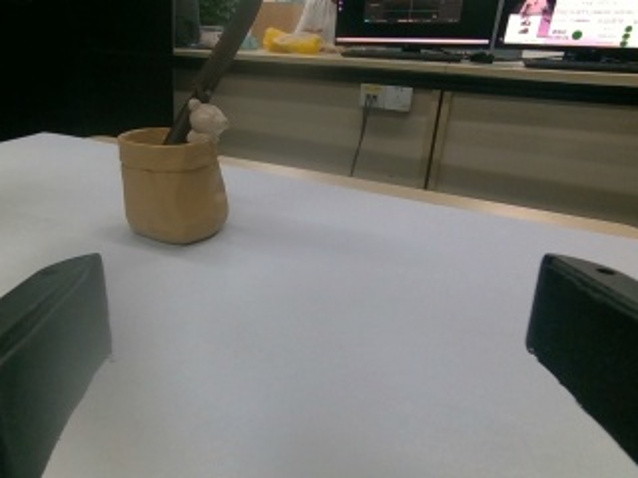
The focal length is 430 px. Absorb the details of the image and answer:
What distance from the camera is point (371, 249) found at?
0.34 metres

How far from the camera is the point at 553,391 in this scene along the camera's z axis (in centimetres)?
22.0

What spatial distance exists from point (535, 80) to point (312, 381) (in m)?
1.36

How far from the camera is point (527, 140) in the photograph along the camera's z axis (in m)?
1.38

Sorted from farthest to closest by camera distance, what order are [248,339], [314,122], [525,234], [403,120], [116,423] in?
[314,122]
[403,120]
[525,234]
[248,339]
[116,423]

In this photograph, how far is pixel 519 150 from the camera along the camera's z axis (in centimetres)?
140.5

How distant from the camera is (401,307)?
27.6 cm

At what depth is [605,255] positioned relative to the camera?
1.186 ft

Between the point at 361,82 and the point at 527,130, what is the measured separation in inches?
20.97

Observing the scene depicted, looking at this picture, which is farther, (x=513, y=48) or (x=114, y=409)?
(x=513, y=48)

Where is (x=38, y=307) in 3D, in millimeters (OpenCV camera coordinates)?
(-42, 10, 62)

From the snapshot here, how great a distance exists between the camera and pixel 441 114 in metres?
1.44

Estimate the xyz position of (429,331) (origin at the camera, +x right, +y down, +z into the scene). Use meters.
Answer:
(0.063, 0.053, 0.256)

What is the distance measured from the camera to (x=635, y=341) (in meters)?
0.07

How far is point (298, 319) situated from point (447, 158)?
134.8 cm

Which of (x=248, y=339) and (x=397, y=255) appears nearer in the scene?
(x=248, y=339)

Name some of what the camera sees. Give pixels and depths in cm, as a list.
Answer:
- tan bag-shaped cup (174, 186): 31.1 cm

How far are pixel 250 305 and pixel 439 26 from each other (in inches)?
65.53
